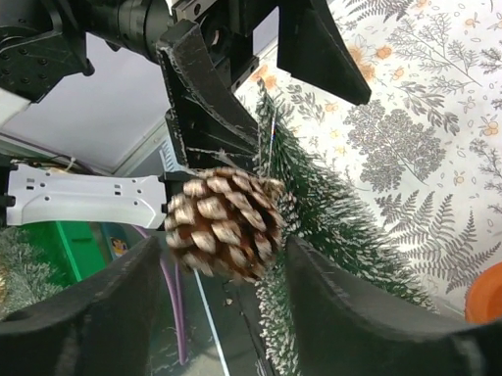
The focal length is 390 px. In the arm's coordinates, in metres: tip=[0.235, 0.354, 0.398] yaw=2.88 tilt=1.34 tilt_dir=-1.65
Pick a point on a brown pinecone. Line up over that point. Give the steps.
Brown pinecone: pixel (224, 223)
Going straight down, the gripper lands at: (434, 318)
Error right in the picture ~ 0.008 m (as if seen from straight overhead; perspective puts the point's pixel left of the landing spot)
Error up in the picture ~ 0.005 m
Picture right, in the arm's axes = (cos(yaw), sin(yaw)) = (cos(2.88), sin(2.88)) = (-0.966, 0.259)
Picture up, in the arm's axes = (-sin(yaw), cos(yaw)) = (-0.259, -0.966)
Move = error right * picture right + error up * picture up = 0.008 * (-0.966, 0.259) + 0.005 * (-0.259, -0.966) = (-0.009, -0.003) m
Goal = tip + move = (0.235, 0.354) + (-0.009, -0.003) = (0.226, 0.351) m
Length of the move = sqrt((-0.009)**2 + (-0.003)**2) = 0.009 m
Lined up to begin with (within 0.02 m)? 0.009 < 0.02, so yes
